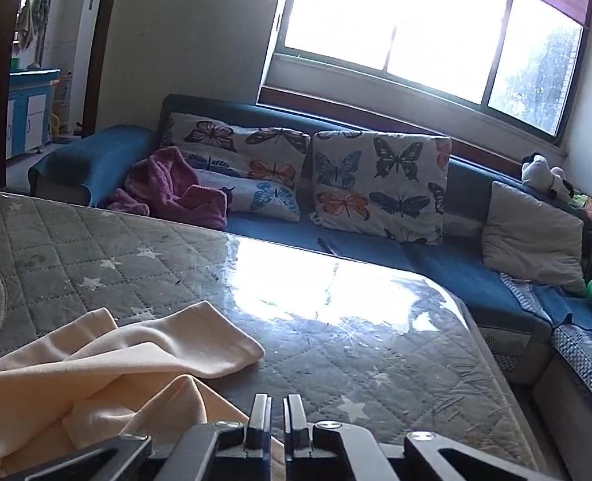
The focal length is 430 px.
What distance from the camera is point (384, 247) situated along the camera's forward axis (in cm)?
163.8

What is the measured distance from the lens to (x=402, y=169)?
5.816 feet

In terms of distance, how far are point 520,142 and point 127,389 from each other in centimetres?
289.4

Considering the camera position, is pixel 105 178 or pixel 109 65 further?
pixel 109 65

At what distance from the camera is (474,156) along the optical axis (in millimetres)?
2245

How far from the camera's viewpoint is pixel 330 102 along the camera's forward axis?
2.094 m

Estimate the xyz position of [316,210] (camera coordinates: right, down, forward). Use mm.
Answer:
(84, -122, 1722)

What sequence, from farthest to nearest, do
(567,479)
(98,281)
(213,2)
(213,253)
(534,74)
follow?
(534,74) → (213,2) → (567,479) → (213,253) → (98,281)

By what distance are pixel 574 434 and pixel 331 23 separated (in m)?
2.482

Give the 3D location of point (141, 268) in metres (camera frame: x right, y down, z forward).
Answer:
(-0.162, 0.027, 0.431)

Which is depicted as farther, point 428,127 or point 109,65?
point 428,127

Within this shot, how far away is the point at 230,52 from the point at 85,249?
5.395ft

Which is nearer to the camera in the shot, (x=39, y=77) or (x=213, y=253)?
(x=213, y=253)

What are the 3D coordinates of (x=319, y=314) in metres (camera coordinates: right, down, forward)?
(0.024, 0.075, 0.427)

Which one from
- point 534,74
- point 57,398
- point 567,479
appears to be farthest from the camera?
point 534,74

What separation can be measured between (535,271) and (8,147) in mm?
3379

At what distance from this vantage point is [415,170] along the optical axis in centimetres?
177.9

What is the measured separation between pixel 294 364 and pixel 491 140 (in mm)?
2640

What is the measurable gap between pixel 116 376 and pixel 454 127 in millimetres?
2656

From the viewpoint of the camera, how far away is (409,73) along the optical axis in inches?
99.75

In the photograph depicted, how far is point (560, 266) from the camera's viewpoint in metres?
1.737

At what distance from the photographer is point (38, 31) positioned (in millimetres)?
3003

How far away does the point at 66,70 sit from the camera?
138.83 inches
